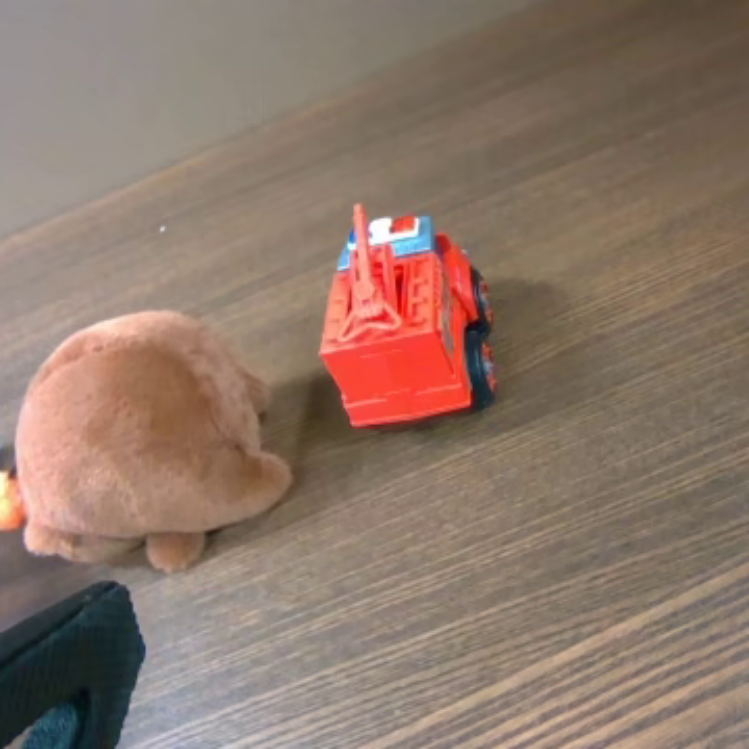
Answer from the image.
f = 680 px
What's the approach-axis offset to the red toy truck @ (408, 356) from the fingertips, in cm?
15.7
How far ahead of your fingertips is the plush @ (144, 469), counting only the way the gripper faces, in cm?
13.3
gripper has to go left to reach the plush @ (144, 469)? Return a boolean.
true
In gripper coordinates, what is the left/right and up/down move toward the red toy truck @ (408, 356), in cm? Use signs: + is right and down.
(-2.1, 2.7)
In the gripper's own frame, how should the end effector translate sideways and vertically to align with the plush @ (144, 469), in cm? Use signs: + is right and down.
(-11.6, 6.1)
